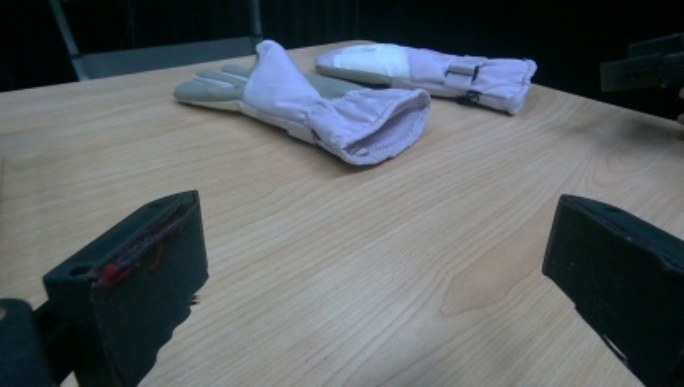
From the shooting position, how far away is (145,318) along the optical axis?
2.57 inches

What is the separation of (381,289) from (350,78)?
11.82 inches

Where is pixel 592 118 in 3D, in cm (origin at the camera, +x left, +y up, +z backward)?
(-25.0, 7.4, -34.3)

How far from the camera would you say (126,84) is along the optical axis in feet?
1.35

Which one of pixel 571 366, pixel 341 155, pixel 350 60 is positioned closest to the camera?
pixel 571 366

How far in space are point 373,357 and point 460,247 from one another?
3.24 inches

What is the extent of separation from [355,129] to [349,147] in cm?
1.3

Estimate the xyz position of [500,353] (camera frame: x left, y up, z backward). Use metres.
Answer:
(-0.064, -0.065, -0.139)

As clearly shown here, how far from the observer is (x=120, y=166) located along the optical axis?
0.835ft

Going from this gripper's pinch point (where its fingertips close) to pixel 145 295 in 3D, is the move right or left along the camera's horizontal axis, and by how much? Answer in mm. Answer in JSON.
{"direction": "left", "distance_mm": 47}

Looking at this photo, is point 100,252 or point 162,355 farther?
point 162,355

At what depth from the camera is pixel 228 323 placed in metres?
0.15

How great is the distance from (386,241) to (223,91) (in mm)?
227

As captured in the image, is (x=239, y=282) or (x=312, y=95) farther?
(x=312, y=95)

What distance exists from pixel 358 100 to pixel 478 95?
141 mm

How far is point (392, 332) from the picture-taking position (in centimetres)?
14.6

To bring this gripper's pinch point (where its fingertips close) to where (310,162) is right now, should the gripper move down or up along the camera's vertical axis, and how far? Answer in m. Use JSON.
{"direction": "up", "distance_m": 0.030}

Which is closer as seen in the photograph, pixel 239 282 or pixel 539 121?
pixel 239 282

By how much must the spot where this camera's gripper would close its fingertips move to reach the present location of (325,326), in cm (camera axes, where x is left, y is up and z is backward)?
(1.7, -5.0, -3.6)

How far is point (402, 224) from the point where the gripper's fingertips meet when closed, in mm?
97

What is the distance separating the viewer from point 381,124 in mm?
256

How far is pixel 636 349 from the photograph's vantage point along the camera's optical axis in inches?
2.61

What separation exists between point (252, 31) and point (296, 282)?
1.79m

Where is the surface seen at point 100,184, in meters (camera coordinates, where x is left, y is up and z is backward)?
(0.162, 0.006, -0.234)

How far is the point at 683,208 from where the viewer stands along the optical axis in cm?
22.1

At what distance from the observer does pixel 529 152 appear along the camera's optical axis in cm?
28.4

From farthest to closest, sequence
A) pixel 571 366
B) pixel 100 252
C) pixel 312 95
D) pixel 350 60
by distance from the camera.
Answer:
pixel 350 60 > pixel 312 95 > pixel 571 366 > pixel 100 252
